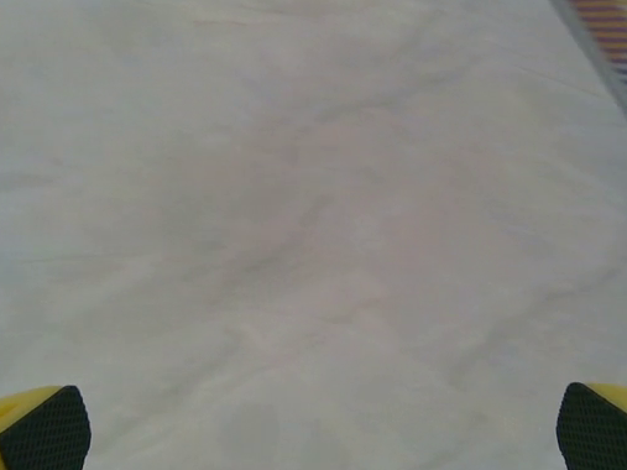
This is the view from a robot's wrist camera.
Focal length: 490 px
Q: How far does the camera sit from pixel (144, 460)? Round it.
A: Pixel (144, 460) sits about 23 cm away.
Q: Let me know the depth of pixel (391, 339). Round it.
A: 27 cm from the camera.
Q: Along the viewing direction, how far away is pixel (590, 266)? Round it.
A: About 31 cm from the camera.
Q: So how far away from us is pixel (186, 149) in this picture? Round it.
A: The camera is 30 cm from pixel (186, 149).
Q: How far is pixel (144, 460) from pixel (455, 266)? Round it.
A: Estimated: 20 cm.
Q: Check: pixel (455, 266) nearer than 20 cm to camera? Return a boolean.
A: False
